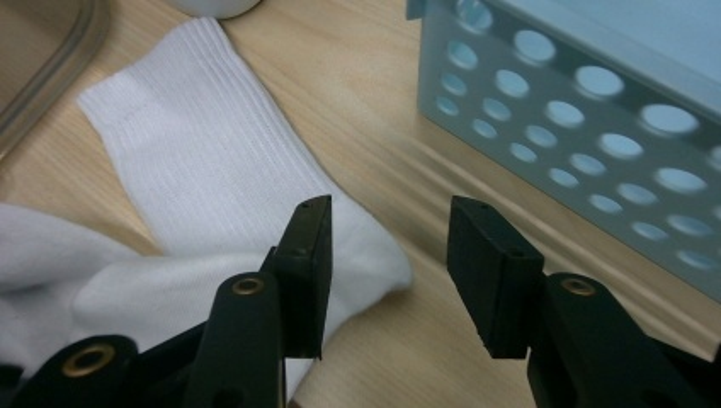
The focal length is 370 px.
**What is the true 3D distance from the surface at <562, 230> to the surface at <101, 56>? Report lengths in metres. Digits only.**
0.214

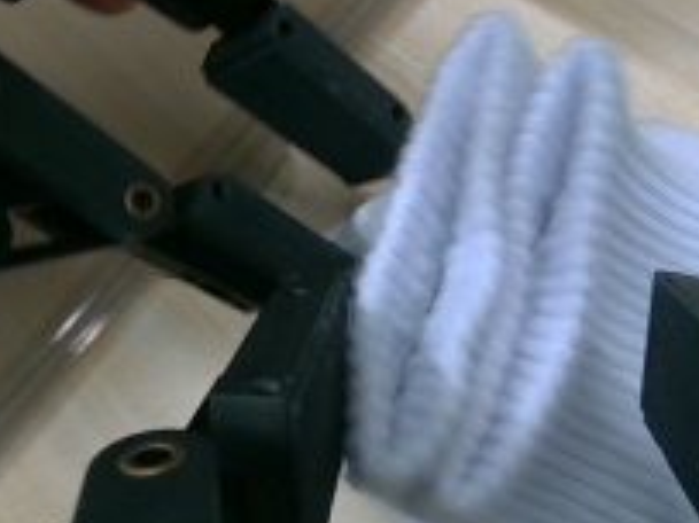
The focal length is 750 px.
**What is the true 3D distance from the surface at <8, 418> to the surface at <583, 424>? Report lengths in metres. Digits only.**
0.132

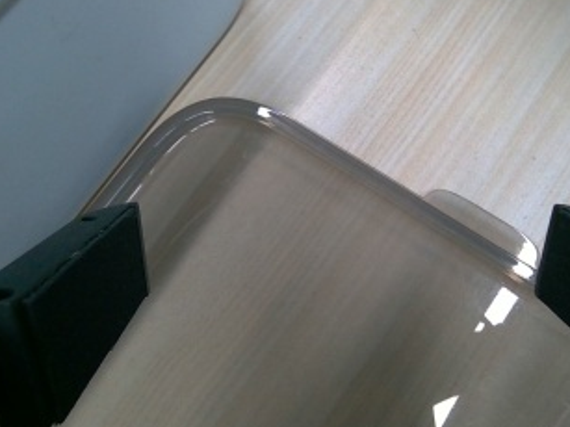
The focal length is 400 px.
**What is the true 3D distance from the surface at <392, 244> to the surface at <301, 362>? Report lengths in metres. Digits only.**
0.051

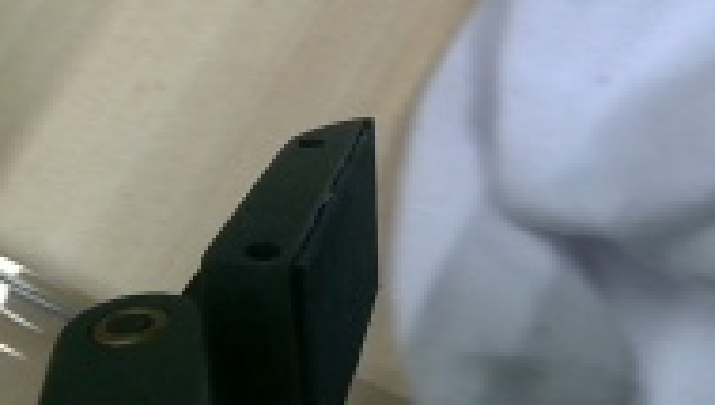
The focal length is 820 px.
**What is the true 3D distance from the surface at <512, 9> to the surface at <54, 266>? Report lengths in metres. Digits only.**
0.094

